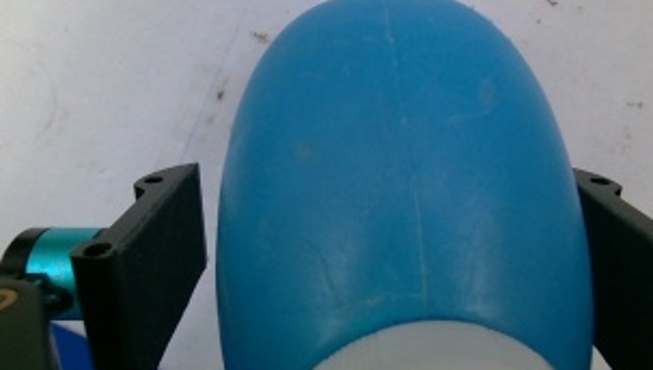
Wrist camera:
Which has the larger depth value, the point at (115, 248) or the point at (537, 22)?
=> It's the point at (537, 22).
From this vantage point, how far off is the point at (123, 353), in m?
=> Depth: 0.072 metres.
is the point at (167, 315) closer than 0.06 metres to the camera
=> Nope
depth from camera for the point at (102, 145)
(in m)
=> Roughly 0.224 metres from the viewpoint.
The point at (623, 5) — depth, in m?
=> About 0.203 metres.
